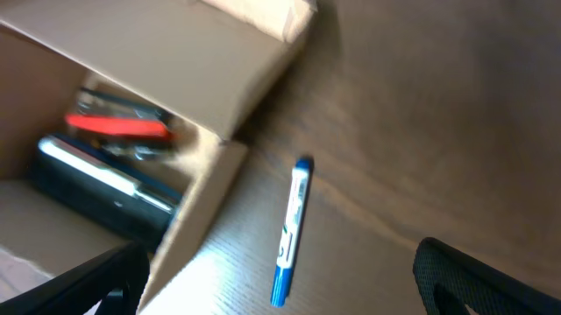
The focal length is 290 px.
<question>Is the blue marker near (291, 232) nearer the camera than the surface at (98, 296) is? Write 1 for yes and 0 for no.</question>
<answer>0</answer>
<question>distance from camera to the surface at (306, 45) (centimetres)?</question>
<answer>28 centimetres, roughly.</answer>
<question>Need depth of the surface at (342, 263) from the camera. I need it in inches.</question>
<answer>Close to 11 inches.</answer>
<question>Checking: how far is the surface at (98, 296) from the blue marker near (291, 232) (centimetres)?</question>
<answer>It's about 22 centimetres.</answer>
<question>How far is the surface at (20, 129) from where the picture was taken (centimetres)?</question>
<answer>It's about 25 centimetres away.</answer>
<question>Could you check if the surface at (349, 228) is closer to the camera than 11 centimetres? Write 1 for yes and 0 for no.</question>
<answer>0</answer>
